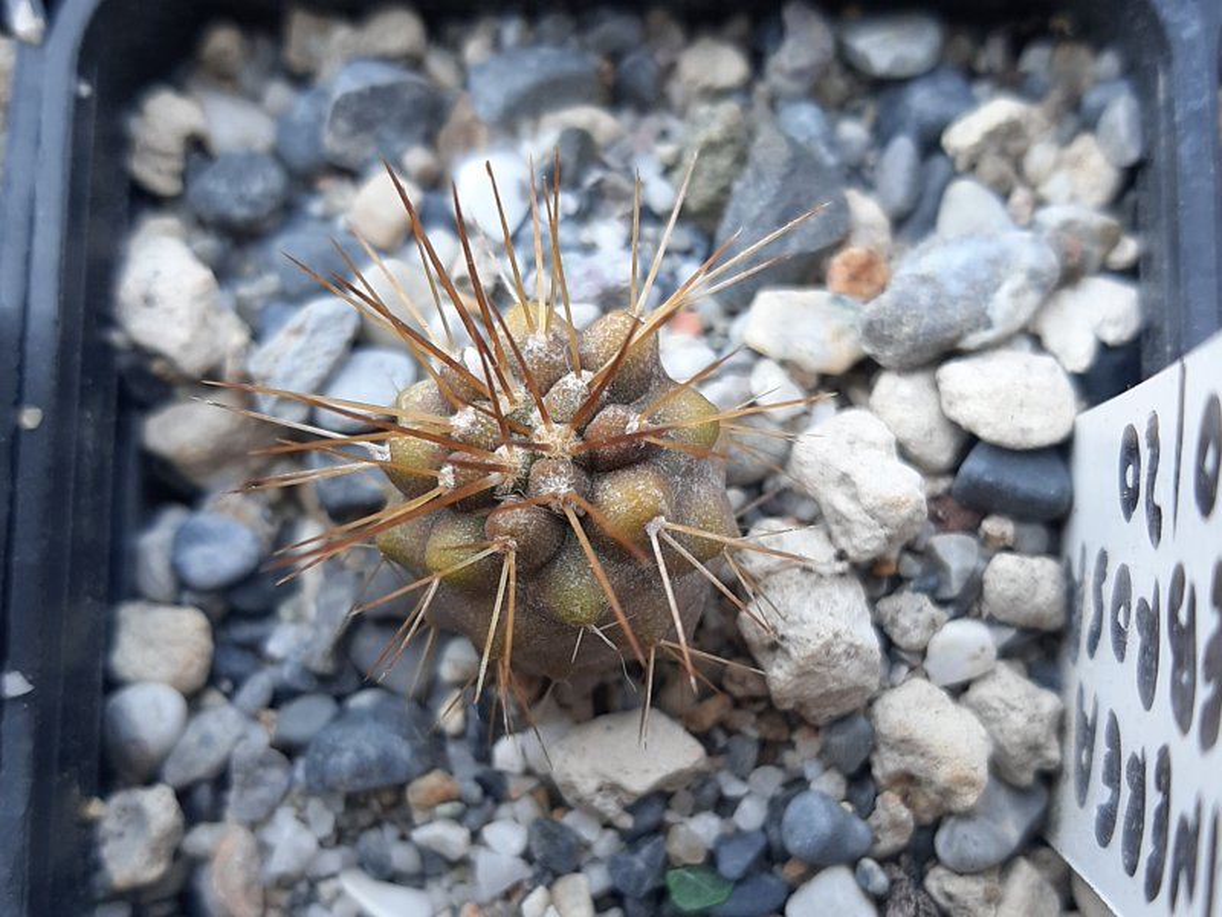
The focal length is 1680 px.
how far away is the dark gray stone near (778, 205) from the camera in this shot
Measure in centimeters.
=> 10.3
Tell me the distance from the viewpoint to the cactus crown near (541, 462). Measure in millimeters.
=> 80
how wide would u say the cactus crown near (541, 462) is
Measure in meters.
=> 0.026
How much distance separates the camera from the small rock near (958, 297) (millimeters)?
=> 98
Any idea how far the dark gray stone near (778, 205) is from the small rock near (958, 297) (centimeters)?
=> 1.3
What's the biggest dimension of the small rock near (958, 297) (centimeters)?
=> 1.2
